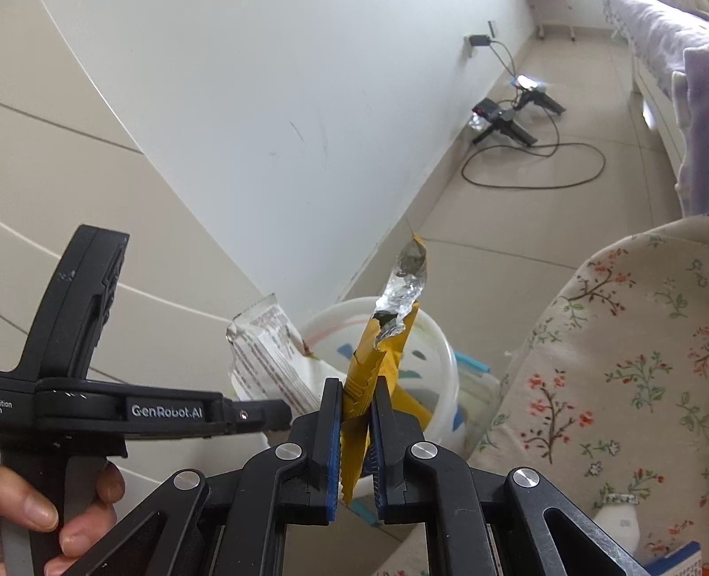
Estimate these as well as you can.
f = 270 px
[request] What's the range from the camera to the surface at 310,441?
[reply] 7.6 cm
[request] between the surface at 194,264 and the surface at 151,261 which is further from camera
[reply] the surface at 194,264
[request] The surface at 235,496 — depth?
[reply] 5.0 cm
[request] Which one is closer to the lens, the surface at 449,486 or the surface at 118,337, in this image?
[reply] the surface at 449,486
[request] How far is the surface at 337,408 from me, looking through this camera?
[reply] 9.1 cm
